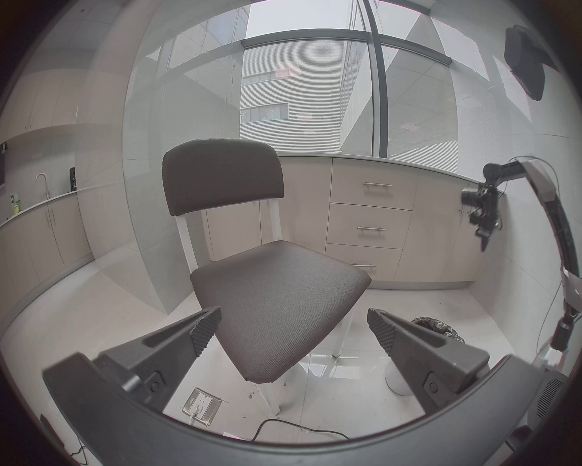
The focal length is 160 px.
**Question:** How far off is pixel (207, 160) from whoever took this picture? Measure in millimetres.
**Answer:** 367

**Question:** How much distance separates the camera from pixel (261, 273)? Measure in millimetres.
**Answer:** 399

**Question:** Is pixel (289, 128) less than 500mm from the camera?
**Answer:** no

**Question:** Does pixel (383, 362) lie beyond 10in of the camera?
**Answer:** yes

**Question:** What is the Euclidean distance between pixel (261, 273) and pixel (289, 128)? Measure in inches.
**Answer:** 47.1

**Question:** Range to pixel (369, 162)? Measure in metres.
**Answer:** 0.661

